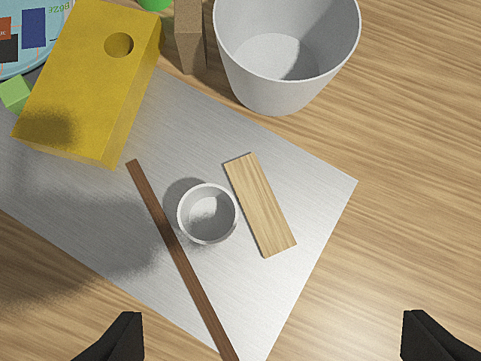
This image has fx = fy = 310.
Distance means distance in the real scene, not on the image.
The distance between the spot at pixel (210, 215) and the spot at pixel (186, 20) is 7.0 inches.
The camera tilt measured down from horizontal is 76°.
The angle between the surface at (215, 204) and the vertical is 90°.
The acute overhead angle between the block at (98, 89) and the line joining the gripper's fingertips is 74°.
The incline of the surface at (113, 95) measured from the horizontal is 0°.
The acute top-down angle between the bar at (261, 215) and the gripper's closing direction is 67°.
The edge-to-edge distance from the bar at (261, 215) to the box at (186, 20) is 4.1 inches.
